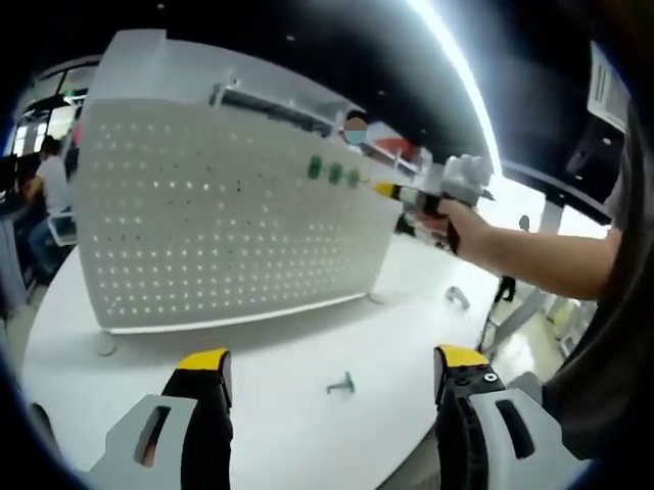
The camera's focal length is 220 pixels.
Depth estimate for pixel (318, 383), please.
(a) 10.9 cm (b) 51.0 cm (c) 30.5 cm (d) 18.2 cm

(c)

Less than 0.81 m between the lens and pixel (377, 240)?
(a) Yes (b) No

(a)

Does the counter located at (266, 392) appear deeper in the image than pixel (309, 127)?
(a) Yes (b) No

(b)

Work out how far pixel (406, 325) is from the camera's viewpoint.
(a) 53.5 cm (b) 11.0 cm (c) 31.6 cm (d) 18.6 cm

(a)

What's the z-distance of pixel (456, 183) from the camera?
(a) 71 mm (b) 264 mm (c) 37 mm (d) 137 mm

(b)

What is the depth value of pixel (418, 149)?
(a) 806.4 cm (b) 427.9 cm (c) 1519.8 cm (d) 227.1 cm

(b)

